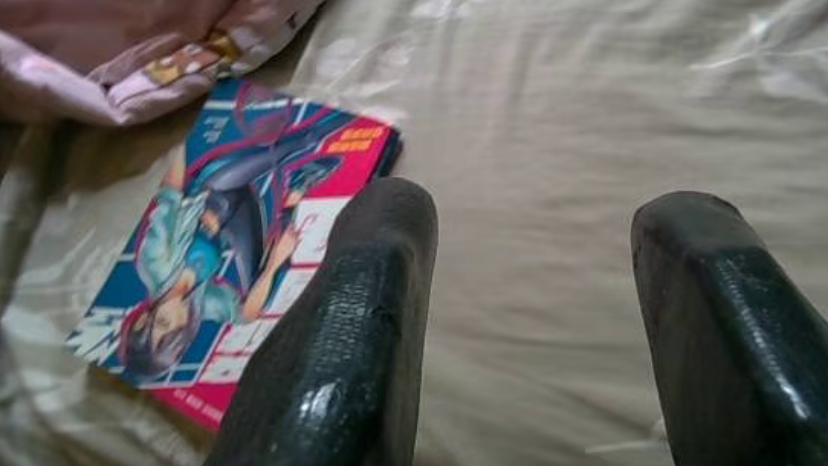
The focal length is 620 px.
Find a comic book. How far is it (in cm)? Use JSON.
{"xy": [229, 254], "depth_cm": 38.6}
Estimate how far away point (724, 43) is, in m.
0.362
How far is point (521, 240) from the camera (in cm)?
35.0
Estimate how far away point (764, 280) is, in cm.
6.8
